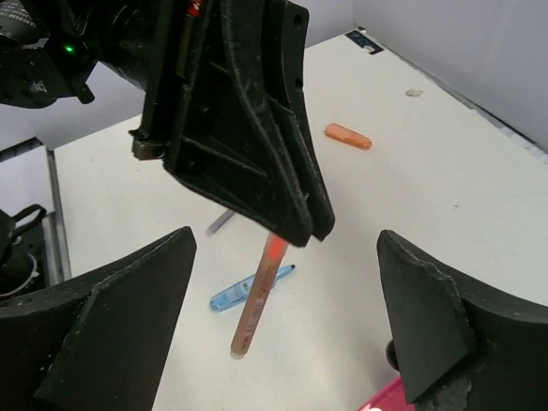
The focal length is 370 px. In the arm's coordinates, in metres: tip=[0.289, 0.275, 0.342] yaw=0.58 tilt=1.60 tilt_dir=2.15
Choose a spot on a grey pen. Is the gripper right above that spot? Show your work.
Grey pen: pixel (209, 230)
Going straight down, the gripper lands at: (323, 407)
Error right in the image ≈ -0.161 m
Error up in the image ≈ 0.234 m
Image right, in the arm's axes = (cos(yaw), sin(yaw)) = (cos(0.58), sin(0.58)) = (0.836, 0.548)
Image up, in the arm's axes = (-sin(yaw), cos(yaw)) = (-0.548, 0.836)
Move = error right × image right + error up × image up = -0.161 × (0.836, 0.548) + 0.234 × (-0.548, 0.836) = (-0.263, 0.107) m
New position = tip + move = (0.289, 0.275) + (-0.263, 0.107) = (0.026, 0.382) m
Length of the move = √((-0.263)² + 0.107²) = 0.284 m
Lined up (within 0.02 m)? 0.284 ≥ 0.02, so no
